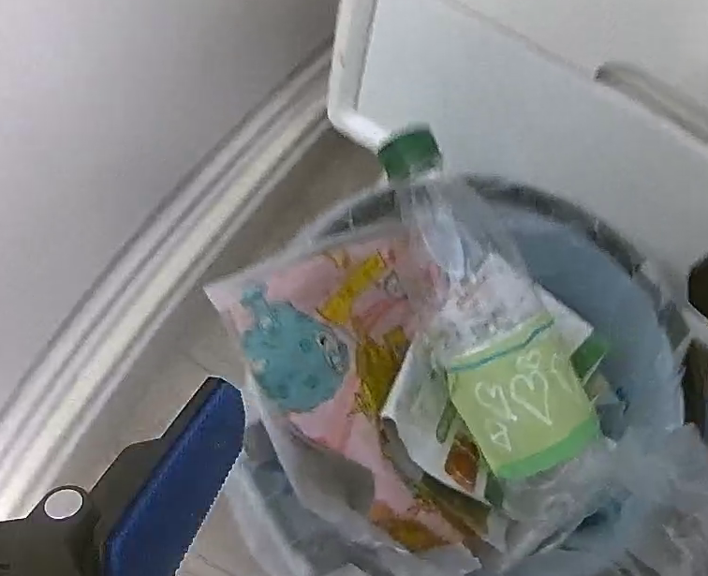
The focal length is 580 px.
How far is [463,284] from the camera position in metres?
0.309

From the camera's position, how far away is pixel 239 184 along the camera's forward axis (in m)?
0.555

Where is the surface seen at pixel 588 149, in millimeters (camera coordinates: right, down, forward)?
(125, -74, 286)

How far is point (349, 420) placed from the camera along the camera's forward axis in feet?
0.789

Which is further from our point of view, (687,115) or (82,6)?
(82,6)

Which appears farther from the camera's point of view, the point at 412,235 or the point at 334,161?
the point at 334,161

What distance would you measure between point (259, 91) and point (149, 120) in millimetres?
164

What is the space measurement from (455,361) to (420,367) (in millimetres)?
20

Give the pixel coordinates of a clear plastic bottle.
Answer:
(481, 350)

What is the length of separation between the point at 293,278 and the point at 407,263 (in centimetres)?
6.9

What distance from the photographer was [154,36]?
35.6cm

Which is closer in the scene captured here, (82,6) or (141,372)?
(82,6)

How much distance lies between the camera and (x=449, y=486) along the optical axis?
0.849 feet

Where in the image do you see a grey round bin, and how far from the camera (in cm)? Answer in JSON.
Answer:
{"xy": [621, 303], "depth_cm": 31.7}

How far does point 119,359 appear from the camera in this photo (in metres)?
0.473

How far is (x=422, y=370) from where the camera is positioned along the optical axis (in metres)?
0.281

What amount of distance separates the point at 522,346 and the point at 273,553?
16.0 centimetres

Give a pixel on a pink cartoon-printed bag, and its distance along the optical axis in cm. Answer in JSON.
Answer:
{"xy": [313, 341], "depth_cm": 25.5}

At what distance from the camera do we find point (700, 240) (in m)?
0.284

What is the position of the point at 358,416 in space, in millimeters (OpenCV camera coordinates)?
(1, 54, 243)
